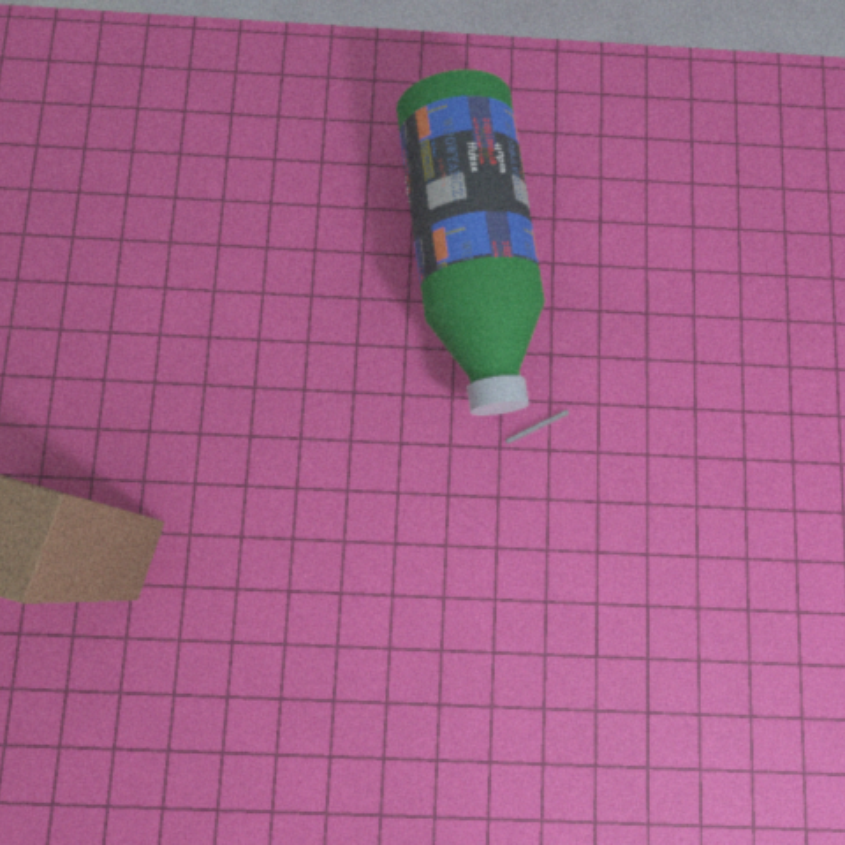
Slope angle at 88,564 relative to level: 90°
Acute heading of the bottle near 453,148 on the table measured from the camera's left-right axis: 83°
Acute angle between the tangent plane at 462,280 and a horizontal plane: 24°
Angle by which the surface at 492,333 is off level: 29°
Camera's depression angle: 79°
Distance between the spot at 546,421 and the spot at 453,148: 5.9 inches
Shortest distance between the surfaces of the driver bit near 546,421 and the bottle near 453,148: 0.7 inches
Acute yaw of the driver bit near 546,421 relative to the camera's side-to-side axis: 26°
